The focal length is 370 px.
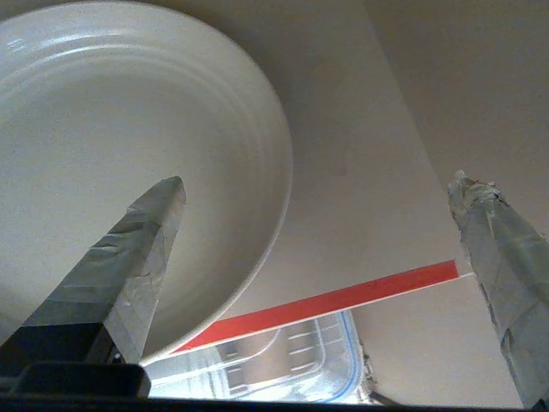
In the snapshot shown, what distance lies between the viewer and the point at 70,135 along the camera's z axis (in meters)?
0.222

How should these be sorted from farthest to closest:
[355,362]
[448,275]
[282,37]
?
[355,362] > [282,37] > [448,275]

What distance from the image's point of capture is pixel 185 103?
23.1 centimetres

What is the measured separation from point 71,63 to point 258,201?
0.485ft

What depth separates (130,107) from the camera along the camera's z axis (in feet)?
0.752

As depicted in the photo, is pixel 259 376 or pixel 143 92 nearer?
pixel 143 92

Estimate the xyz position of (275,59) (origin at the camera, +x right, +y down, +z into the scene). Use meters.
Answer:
(0.001, -0.098, 0.247)

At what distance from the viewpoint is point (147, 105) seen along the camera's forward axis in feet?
0.756

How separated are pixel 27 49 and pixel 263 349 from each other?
0.312 metres

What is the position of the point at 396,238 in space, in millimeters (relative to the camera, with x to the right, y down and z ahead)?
(68, 18, 203)

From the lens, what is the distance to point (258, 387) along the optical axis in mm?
358

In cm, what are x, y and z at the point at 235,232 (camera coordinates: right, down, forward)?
(-2.1, 1.4, 20.2)

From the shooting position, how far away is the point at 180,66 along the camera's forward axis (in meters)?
0.235

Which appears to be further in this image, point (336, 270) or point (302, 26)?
point (302, 26)

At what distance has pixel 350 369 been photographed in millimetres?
350

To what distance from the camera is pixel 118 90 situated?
23.3 centimetres

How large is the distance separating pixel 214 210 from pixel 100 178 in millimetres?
68

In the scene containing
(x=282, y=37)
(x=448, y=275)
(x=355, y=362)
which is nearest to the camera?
(x=448, y=275)

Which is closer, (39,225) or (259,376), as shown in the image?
(39,225)

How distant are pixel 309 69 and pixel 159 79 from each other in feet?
0.318

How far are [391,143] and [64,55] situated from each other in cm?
20.8

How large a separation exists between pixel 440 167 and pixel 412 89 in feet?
0.183

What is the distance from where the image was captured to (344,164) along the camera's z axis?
219mm
